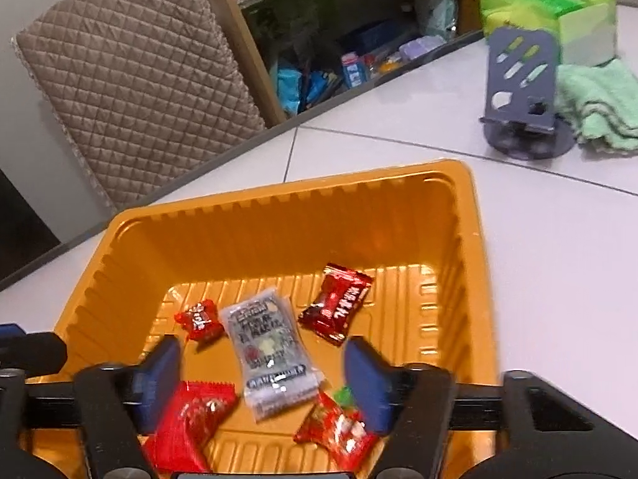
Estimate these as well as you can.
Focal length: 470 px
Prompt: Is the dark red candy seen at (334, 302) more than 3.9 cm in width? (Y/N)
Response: N

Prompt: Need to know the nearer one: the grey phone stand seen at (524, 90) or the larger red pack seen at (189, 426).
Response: larger red pack

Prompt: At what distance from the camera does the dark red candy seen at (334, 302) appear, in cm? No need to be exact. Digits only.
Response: 30

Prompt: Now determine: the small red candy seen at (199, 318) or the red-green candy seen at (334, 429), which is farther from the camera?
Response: small red candy

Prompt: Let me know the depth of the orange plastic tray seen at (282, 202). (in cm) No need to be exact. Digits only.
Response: 31

